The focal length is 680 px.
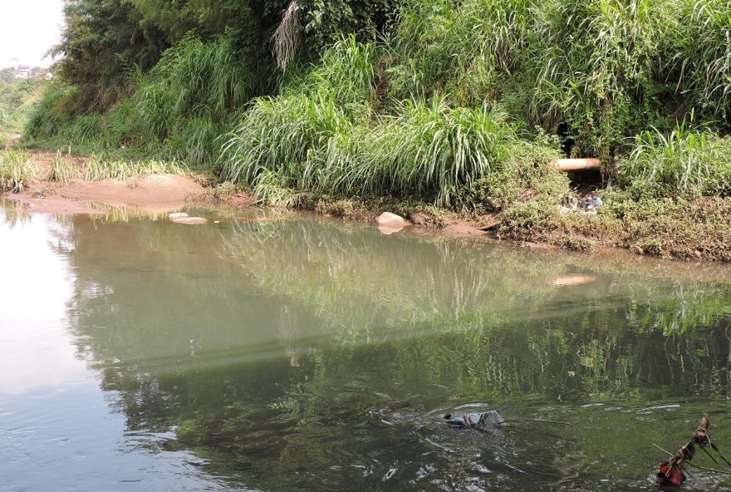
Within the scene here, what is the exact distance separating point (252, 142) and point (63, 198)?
10.5ft

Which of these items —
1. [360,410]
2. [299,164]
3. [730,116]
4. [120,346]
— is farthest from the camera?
[299,164]

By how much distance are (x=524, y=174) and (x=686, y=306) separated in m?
3.63

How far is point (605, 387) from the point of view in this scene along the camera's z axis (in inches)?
141

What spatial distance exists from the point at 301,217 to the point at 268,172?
1364 millimetres

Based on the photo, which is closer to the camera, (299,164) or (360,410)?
(360,410)

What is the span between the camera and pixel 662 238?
7082 millimetres

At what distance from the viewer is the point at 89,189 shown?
1142 cm

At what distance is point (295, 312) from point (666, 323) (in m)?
2.68

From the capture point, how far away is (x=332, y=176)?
32.7 ft

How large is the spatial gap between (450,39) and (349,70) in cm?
180

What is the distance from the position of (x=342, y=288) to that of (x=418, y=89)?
552cm

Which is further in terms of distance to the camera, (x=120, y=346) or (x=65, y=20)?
(x=65, y=20)

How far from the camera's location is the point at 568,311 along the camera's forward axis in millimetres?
5133

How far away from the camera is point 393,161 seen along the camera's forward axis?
916cm

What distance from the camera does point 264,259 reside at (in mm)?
7023

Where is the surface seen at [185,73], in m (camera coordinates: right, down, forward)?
(-3.75, -3.59, 14.14)

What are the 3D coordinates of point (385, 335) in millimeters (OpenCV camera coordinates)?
(133, 608, 4617)

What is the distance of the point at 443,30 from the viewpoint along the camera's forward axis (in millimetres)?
10414

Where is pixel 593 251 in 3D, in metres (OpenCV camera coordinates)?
(2.44, 0.06, 7.25)

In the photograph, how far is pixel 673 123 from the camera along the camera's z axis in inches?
344

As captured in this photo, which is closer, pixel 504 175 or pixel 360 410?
pixel 360 410

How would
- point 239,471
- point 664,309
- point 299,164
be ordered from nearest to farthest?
point 239,471, point 664,309, point 299,164
